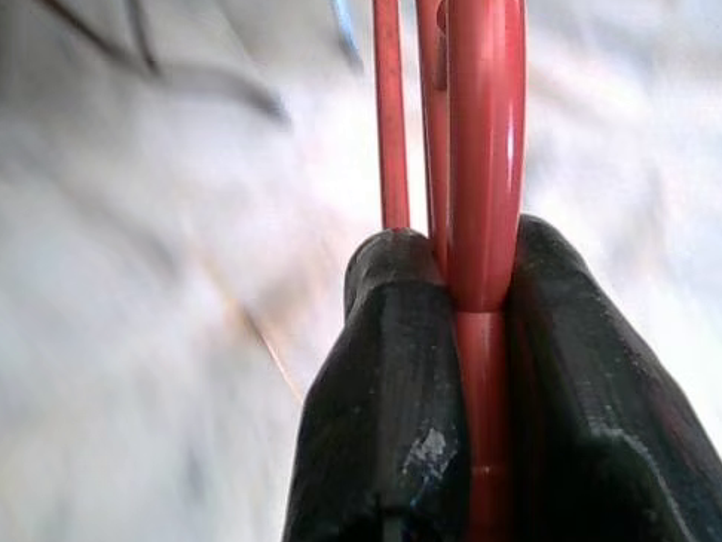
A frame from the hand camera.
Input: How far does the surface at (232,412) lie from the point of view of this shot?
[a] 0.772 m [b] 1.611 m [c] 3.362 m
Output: [a]
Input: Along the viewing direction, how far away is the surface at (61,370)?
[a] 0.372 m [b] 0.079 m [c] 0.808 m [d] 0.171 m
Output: [c]
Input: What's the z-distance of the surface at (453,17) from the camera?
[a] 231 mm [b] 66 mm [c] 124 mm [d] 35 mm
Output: [b]
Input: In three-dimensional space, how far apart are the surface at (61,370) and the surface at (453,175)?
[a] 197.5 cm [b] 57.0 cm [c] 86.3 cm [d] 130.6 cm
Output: [c]
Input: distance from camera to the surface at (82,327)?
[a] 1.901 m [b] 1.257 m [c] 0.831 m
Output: [c]
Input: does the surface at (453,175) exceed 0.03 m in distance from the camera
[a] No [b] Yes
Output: [b]
